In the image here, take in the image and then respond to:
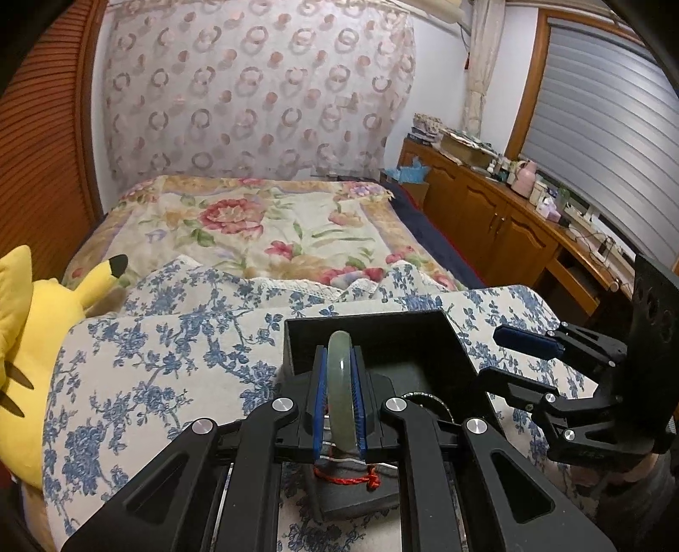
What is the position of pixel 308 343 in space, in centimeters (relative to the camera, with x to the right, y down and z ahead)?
(-2.2, 4.0, 18.6)

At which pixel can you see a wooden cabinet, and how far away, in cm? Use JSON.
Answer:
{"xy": [501, 221], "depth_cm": 122.6}

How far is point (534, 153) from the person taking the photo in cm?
126.8

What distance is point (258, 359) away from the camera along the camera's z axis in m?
0.206

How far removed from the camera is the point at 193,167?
153.6 centimetres

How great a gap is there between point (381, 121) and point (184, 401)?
2.130m

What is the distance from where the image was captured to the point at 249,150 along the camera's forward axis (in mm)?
1617

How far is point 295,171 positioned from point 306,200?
95.0 cm

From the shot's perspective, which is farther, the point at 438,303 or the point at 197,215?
the point at 197,215

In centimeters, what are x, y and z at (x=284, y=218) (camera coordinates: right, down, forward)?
(-20.9, -26.9, 95.2)

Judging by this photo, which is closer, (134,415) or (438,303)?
(134,415)

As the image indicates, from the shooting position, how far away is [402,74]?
4.805 ft

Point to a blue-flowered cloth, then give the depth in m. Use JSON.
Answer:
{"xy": [169, 361], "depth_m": 0.182}

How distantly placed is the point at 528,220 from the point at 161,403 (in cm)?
151.9

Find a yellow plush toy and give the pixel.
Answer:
(38, 335)

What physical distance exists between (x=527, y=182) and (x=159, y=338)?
5.897 feet

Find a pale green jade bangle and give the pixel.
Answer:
[340,390]

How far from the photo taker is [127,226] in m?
0.681

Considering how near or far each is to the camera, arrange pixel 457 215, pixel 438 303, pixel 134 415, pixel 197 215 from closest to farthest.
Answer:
pixel 134 415 < pixel 438 303 < pixel 197 215 < pixel 457 215

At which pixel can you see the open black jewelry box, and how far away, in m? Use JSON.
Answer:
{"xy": [449, 339], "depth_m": 0.191}

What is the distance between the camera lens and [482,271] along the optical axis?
1.404m

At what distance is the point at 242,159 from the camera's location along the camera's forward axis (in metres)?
1.642
